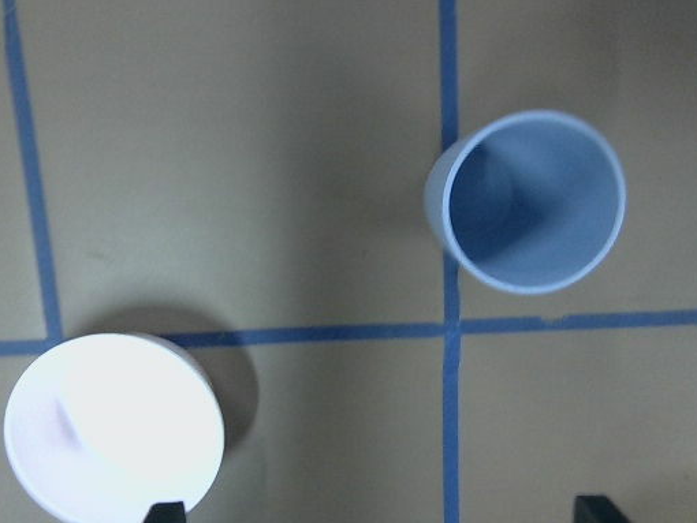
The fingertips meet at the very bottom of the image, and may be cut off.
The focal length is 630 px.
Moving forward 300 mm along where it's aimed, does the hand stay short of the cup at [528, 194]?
No
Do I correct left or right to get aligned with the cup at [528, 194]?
Right
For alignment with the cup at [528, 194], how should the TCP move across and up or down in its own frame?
100 mm to the right, then 87 mm up
